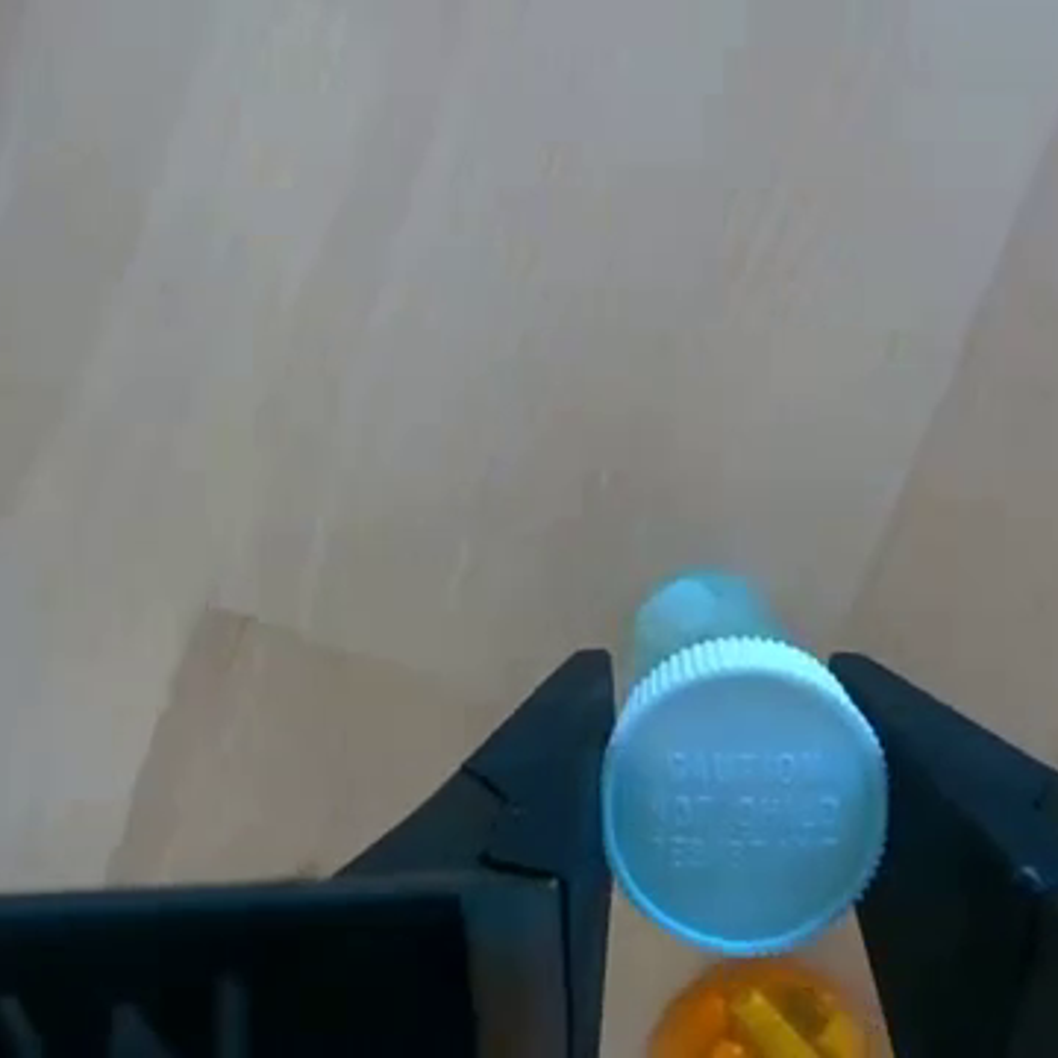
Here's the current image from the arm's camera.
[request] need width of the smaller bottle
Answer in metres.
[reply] 0.024 meters.
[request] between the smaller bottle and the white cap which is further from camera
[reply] The smaller bottle.
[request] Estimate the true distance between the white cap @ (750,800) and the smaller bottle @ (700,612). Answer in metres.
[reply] 0.061 meters.
